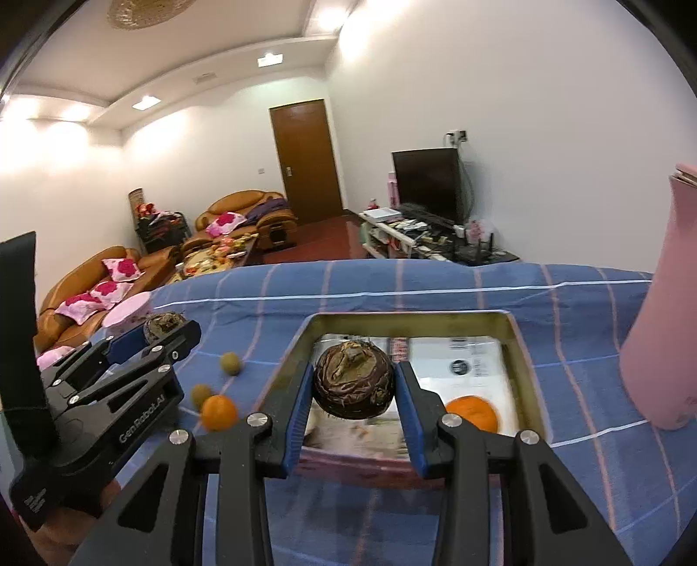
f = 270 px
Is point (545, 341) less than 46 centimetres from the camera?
Yep
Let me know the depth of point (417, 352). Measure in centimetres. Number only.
26
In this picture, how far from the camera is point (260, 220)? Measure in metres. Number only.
3.19
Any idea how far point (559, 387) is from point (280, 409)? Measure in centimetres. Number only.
24
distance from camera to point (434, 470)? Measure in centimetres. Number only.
6
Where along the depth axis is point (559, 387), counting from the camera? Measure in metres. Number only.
0.18
